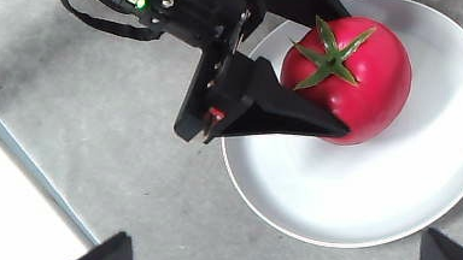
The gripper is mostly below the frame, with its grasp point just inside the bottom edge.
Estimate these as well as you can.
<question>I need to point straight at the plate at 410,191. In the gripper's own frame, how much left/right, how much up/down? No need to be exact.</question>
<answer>8 cm to the right, 10 cm down.</answer>
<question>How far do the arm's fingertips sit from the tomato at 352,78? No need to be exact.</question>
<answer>20 cm.</answer>
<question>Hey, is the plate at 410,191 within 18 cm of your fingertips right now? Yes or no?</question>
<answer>No.</answer>
